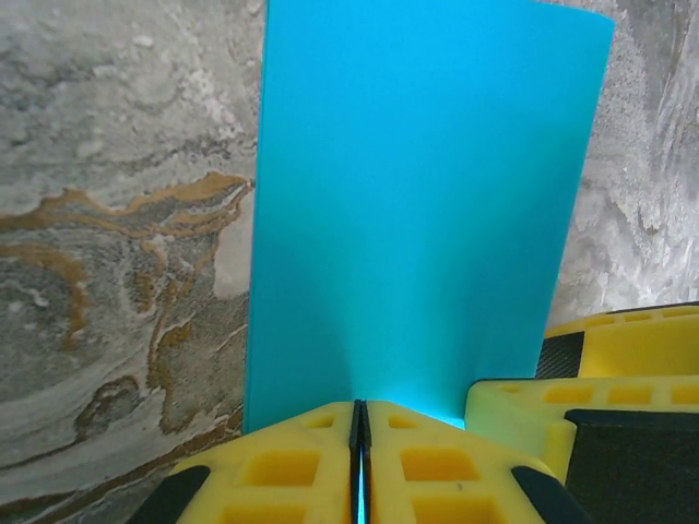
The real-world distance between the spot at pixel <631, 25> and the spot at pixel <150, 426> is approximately 0.18 m.
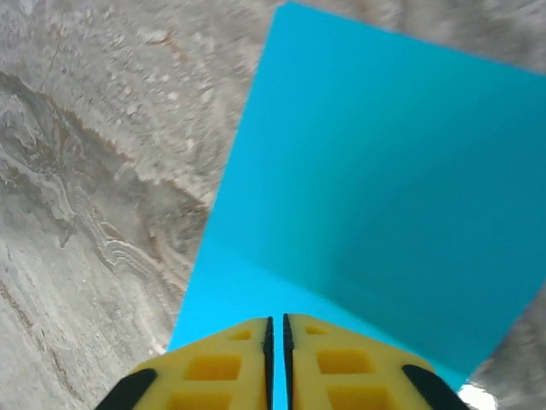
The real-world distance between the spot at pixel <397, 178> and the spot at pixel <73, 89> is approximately 0.14 m.
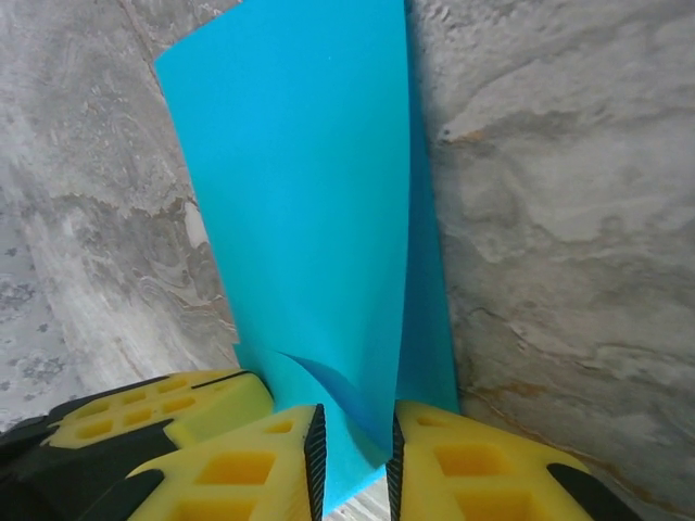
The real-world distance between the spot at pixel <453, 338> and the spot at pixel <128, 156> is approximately 0.16 m.
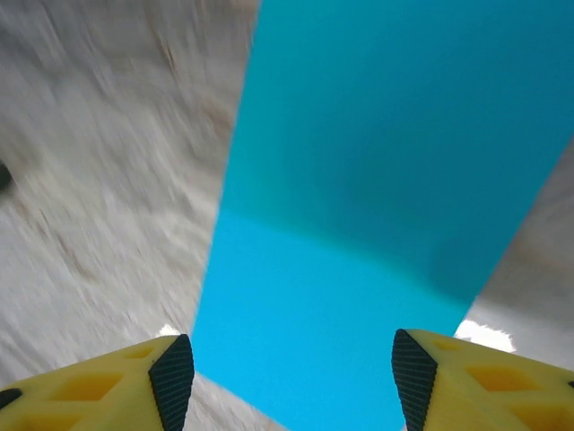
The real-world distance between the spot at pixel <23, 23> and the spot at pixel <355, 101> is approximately 0.15 m.
